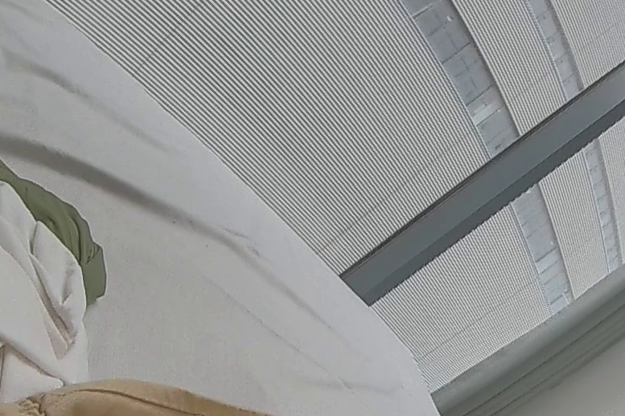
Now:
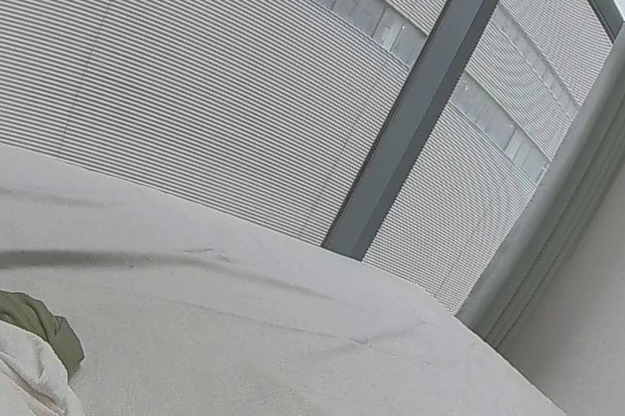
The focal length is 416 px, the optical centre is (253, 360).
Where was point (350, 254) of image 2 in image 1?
[361, 296]
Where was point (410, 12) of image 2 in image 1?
[512, 102]
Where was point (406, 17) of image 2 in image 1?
[506, 104]
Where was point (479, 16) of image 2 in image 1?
[576, 140]
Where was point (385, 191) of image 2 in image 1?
[418, 254]
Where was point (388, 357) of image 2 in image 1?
[363, 408]
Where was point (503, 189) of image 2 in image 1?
[521, 299]
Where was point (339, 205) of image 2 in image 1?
[370, 247]
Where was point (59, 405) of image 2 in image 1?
[69, 334]
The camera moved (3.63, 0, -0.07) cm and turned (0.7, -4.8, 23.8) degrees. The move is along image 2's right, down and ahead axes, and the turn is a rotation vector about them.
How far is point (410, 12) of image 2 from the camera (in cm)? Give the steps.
In image 1: (512, 102)
Lens distortion: too large to triangulate
Depth ≈ 107.0 cm
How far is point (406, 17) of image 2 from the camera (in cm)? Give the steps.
In image 1: (506, 104)
Lens distortion: too large to triangulate
Depth ≈ 107.8 cm
